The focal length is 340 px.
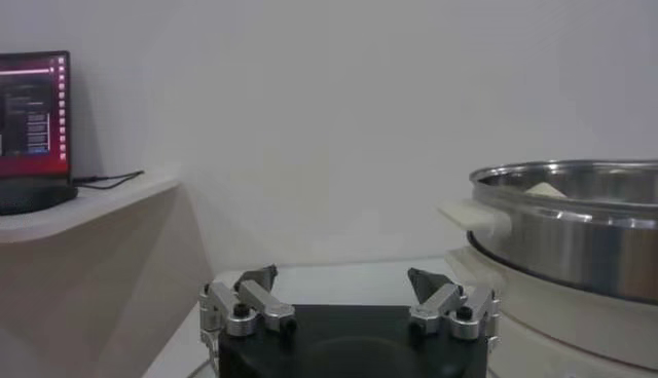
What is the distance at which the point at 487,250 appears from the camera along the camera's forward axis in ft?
1.201

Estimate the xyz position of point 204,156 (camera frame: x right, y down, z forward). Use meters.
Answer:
(-0.254, -0.067, 0.678)

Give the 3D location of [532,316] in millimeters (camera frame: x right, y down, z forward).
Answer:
(193, 121, 321)

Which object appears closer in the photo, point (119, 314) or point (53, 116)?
point (53, 116)

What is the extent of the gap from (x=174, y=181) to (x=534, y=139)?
72.0 centimetres

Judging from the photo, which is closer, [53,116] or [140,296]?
[53,116]

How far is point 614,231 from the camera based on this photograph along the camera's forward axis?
256 millimetres

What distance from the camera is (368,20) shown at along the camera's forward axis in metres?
0.631

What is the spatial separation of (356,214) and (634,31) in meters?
0.634

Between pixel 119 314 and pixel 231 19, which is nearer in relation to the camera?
pixel 231 19

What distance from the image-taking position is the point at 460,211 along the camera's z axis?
359 mm

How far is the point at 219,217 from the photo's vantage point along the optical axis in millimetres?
702

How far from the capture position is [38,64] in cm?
62.5

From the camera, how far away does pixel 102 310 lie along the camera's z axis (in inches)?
29.29

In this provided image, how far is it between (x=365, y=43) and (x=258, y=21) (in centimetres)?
20.6

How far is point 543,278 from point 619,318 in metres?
0.057

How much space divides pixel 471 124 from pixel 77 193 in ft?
2.320

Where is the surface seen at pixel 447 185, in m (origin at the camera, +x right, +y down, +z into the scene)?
(0.237, -0.010, 0.685)

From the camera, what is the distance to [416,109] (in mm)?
659

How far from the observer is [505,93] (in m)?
0.654

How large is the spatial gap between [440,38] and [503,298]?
494 millimetres
